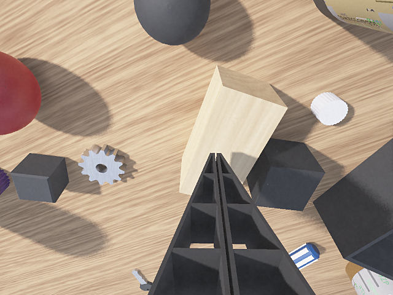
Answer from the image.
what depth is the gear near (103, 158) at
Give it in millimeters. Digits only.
193
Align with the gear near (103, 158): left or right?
left
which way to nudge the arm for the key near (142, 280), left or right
left
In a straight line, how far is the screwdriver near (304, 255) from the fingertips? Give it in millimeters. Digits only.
196
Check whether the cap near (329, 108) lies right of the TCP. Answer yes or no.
Yes
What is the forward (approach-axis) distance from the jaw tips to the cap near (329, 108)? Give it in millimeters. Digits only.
42
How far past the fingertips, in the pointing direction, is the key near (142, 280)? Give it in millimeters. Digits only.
47
